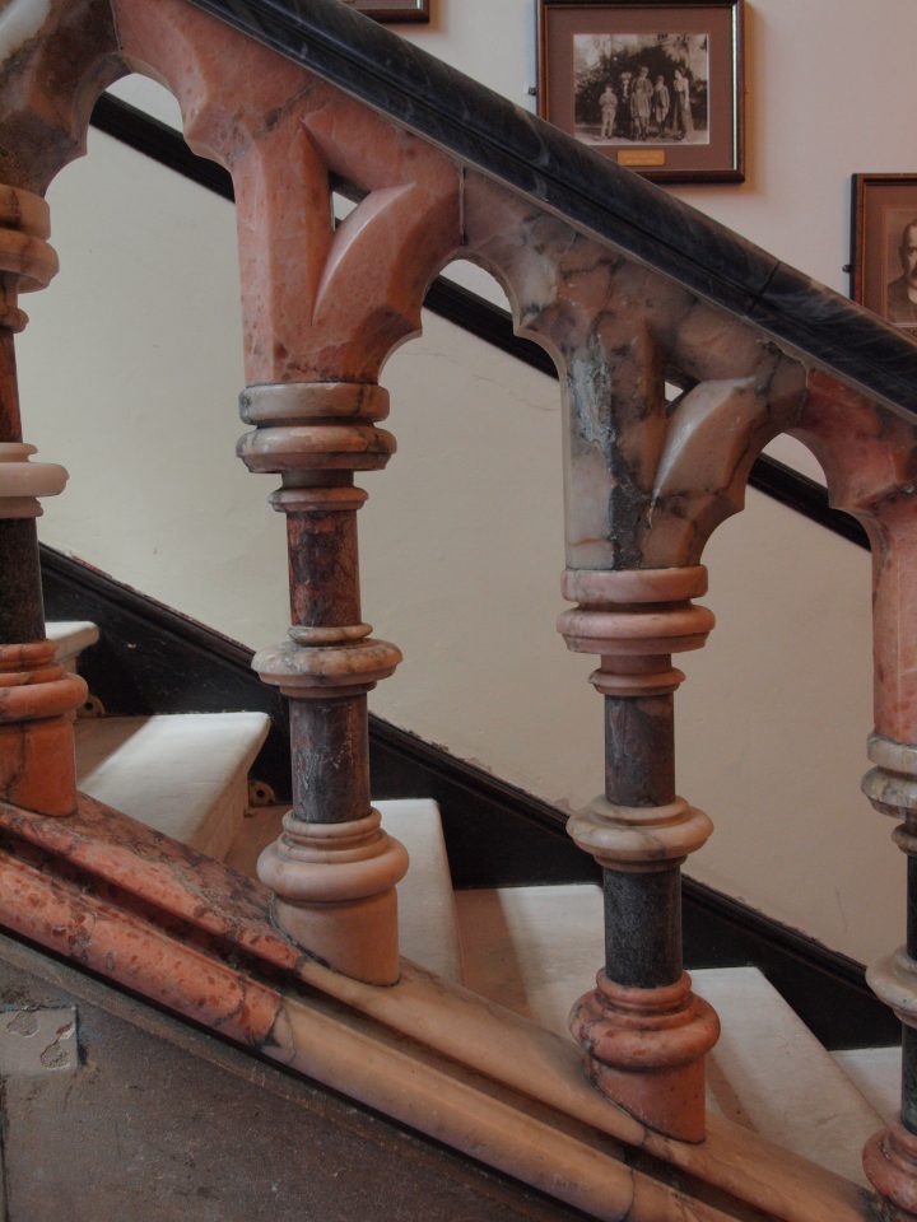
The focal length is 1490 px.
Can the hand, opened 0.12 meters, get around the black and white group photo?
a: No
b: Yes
a
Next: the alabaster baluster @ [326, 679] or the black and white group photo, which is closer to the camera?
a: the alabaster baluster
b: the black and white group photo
a
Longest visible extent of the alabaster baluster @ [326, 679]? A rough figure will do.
0.6 meters
